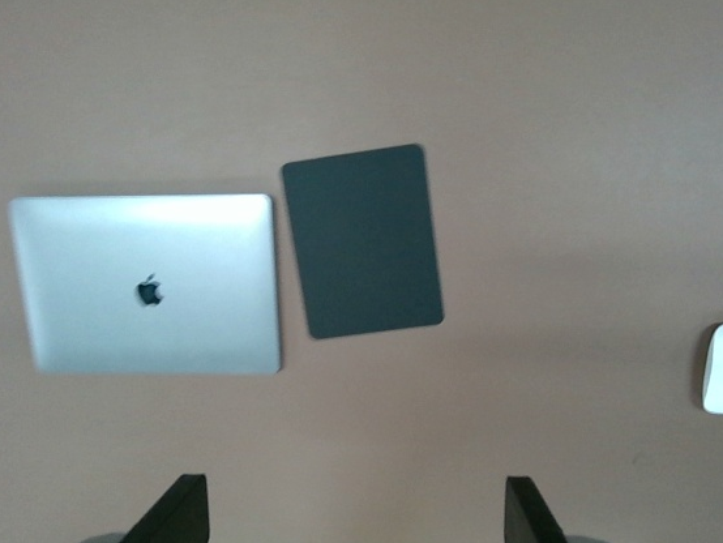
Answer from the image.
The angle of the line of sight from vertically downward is 8 degrees.
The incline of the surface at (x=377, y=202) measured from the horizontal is 0 degrees.
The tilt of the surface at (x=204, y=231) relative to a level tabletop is 2 degrees.
